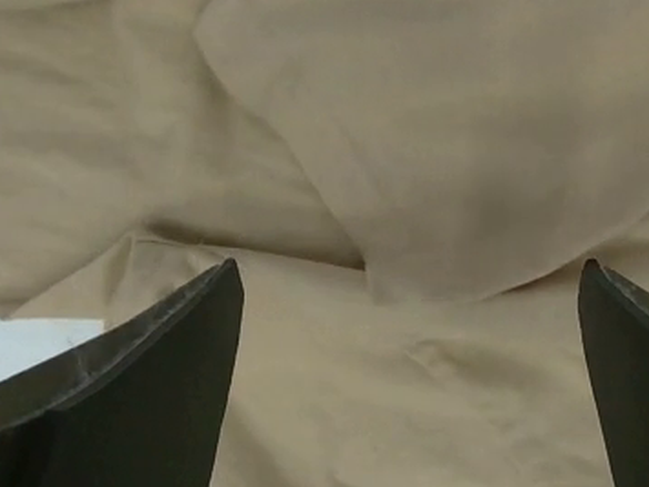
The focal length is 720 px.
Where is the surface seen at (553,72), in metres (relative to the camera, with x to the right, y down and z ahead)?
(0.086, -0.065, 0.257)

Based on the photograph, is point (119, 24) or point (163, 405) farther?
point (119, 24)

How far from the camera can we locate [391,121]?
0.904 feet

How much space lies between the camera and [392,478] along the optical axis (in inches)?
11.59

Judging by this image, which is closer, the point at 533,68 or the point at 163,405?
the point at 163,405

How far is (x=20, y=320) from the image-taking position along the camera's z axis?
330 mm

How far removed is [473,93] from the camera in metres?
0.266

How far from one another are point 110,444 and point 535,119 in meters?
0.212

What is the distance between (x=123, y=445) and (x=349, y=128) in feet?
0.662

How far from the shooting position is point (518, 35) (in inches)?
10.17

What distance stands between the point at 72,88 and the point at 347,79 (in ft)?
0.389

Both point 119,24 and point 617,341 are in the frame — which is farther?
point 119,24

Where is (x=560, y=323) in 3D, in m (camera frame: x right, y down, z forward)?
(0.091, 0.031, 0.268)

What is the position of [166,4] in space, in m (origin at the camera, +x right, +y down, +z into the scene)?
(-0.064, -0.098, 0.294)

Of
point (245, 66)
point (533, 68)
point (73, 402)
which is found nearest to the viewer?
point (73, 402)

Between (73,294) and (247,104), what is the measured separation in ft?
0.366

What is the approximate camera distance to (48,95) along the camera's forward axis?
1.027 ft

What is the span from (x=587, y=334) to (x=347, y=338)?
0.159 m

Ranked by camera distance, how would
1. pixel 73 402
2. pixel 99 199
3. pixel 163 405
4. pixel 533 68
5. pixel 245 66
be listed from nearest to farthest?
pixel 73 402
pixel 163 405
pixel 533 68
pixel 245 66
pixel 99 199

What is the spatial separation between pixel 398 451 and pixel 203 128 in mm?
153

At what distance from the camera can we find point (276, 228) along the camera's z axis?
29.4 centimetres

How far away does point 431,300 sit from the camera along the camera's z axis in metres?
0.281

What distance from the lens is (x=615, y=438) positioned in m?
0.121
